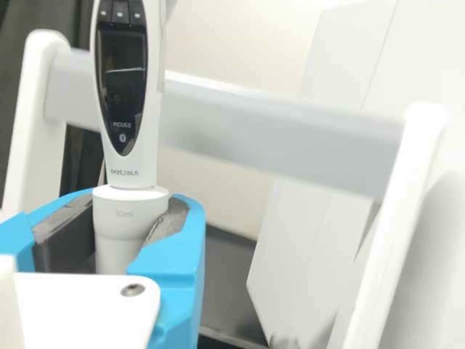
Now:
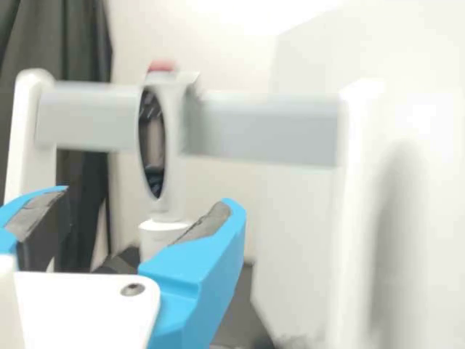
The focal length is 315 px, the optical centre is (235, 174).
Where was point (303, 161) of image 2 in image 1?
[341, 190]
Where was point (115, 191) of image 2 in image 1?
hidden
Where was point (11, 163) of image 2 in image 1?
[14, 134]
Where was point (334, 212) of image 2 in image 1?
[366, 252]
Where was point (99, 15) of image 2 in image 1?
out of view
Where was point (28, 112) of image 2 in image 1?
[38, 79]
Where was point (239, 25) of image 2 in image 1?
out of view
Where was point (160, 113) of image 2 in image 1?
moved
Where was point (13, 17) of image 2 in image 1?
out of view
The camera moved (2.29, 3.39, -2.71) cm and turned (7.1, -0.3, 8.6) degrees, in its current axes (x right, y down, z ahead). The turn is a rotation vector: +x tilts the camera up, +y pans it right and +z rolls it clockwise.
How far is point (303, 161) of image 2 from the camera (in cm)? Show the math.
Same point in image 1: (341, 190)
Lens distortion: small
Corrected for the turn = (341, 190) rotated by (-7.1, 0.3, -8.6) degrees = (348, 213)
Shift in y = 213 - 161 = 52 px
Pixels from centre = 213 - 174 = 39 px
Depth = (focal length * move down - pixels from centre * move ahead) / shift = (315 * 3.39 - 39 * (-2.71)) / 52 = (1067.85 - (-105.69)) / 52 = 1173.54 / 52 = 22.6 cm
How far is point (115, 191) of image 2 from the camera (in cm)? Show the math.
Same point in image 1: hidden, so can't triangulate
Depth ~ 115.8 cm
